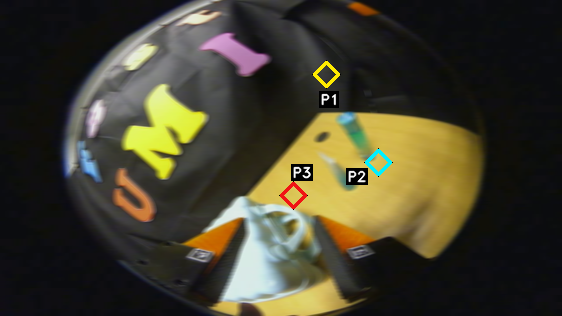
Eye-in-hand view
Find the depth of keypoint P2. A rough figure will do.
26 cm

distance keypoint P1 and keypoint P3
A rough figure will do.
57 cm

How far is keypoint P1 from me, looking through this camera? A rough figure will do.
48 cm

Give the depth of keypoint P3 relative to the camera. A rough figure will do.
40 cm

